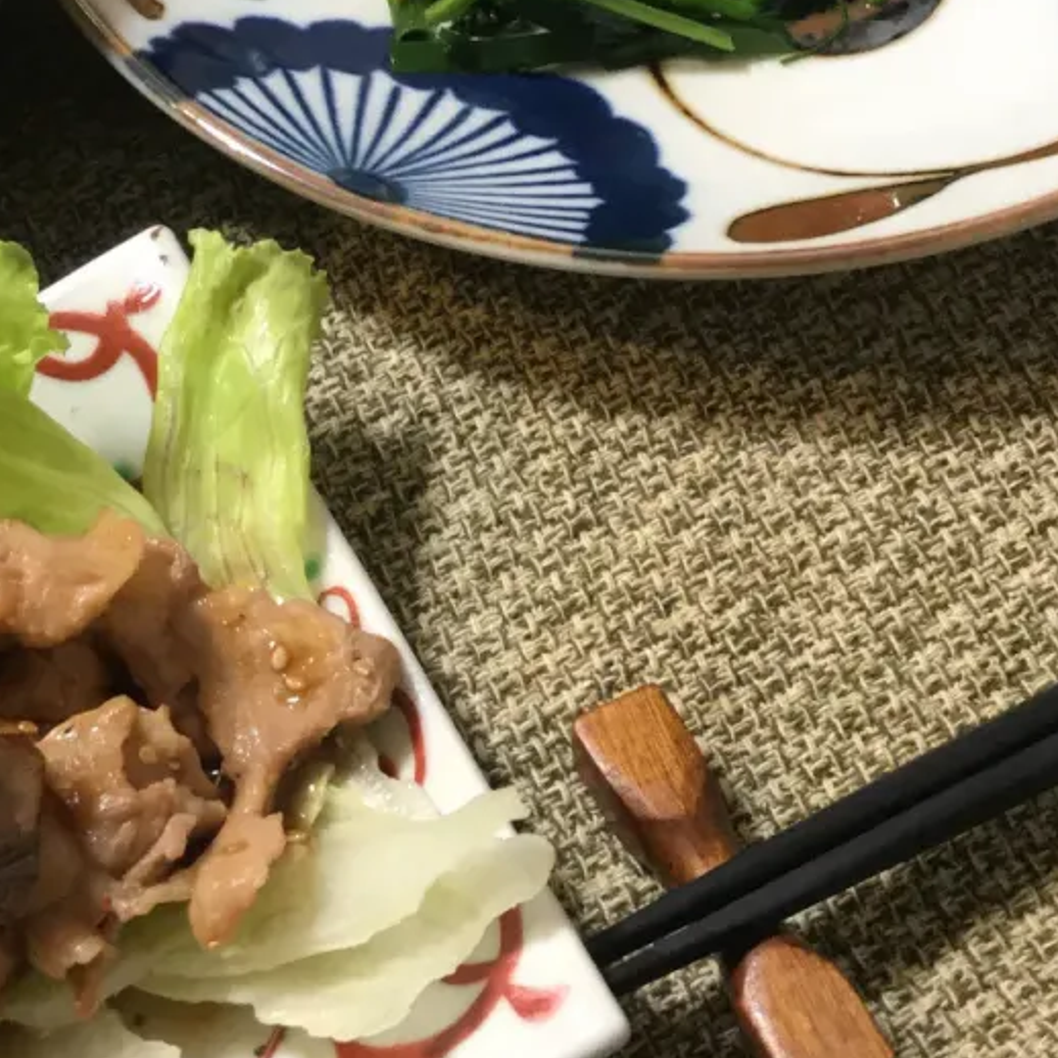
(1) Please compute the straight-line distance between the lettuce leaf @ (x=354, y=911) and the wooden chopstick rest @ (x=775, y=969).
Solution: about 5.2 cm
(2) In this picture, how far from the camera is the lettuce leaf @ (x=354, y=911)?
Solution: about 34.1 cm
